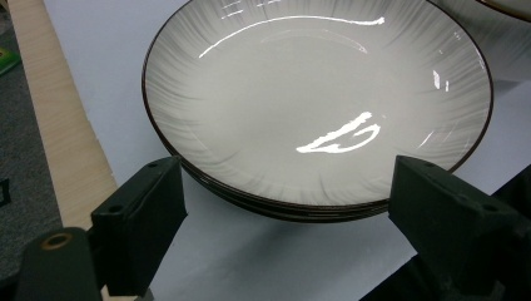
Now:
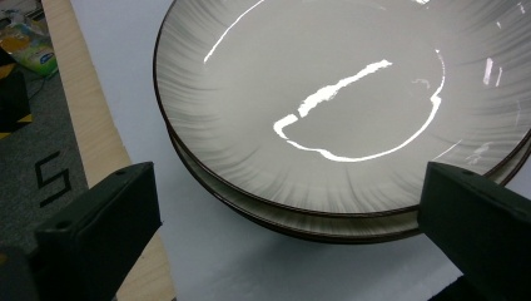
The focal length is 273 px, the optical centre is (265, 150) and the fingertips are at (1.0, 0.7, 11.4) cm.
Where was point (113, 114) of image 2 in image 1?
[86, 108]
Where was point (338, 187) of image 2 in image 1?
[311, 187]
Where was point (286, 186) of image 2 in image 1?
[263, 184]
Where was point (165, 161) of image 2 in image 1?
[143, 156]
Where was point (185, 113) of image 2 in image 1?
[171, 115]
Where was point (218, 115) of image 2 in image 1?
[201, 121]
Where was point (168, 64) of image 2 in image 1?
[157, 70]
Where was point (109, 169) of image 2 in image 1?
[79, 165]
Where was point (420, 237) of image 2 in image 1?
[381, 217]
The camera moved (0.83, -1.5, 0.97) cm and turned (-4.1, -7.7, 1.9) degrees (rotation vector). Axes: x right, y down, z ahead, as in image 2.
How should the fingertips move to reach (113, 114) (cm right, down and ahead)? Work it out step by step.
In image 1: (86, 108)
Lens distortion: small
Without the rotation = (86, 108) rotated by (4.1, 7.7, -1.9) degrees = (131, 97)
Disparity in x = 131 - 113 = 18 px
Pixels from centre = 131 - 265 = -134 px
Depth = (focal length * move right - pixels from centre * move ahead) / disparity = (273 * 0.83 - (-134) * 0.97) / 18 = (226.59 - (-129.98)) / 18 = 356.57 / 18 = 19.8 cm
Right of the camera ≈ -11.2 cm
Down from the camera ≈ -2.6 cm
From the fingertips = (right, down, depth) - fingertips = (-11.2, -2.6, 19.8) - (1.0, 0.7, 11.4) = (-12.2, -3.3, 8.4) cm
Between the fingers? no
